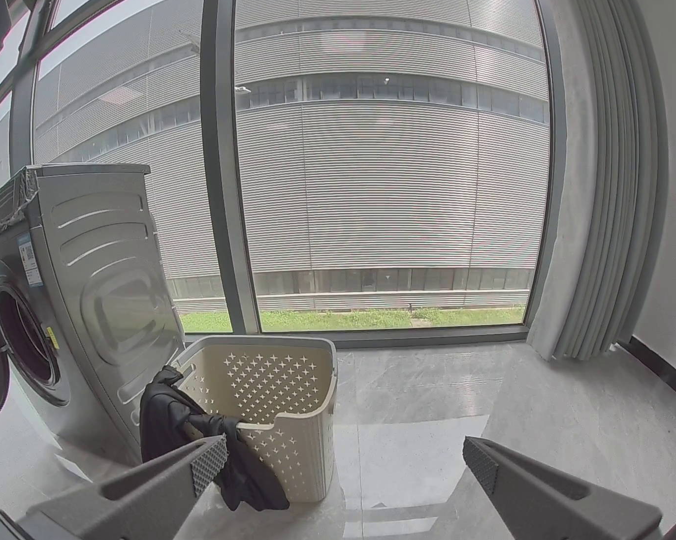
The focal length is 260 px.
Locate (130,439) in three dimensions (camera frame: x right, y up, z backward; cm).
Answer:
(-55.9, -42.6, -46.1)

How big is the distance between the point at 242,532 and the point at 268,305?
93.9 cm

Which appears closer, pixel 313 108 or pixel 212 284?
pixel 313 108

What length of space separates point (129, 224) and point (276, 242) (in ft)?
2.017

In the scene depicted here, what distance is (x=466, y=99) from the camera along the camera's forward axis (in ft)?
3.097

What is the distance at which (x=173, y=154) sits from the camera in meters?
0.988

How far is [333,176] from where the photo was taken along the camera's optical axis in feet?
3.439

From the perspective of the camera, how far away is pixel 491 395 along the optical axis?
2.616 feet

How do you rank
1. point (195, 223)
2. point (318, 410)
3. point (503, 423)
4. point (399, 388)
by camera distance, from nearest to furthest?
1. point (318, 410)
2. point (503, 423)
3. point (399, 388)
4. point (195, 223)

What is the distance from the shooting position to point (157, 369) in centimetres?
63.7

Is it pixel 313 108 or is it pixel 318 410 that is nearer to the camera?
pixel 318 410

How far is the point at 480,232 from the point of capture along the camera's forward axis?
1.102 metres

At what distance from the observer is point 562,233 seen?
0.865 m

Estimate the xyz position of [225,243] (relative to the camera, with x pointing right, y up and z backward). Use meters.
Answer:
(-0.436, 0.113, -0.961)

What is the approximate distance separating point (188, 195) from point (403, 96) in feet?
3.266

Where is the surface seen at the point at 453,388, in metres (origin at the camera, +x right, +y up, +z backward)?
(0.443, -0.441, -0.853)

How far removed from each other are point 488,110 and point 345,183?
2.365ft

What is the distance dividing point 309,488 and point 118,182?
0.899 meters

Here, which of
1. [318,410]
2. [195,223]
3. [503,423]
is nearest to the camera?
[318,410]

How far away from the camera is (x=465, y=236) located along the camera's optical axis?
1.109 metres

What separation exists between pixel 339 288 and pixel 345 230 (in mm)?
269

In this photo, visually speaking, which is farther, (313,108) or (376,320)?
(376,320)

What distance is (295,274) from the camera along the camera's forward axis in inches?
45.77
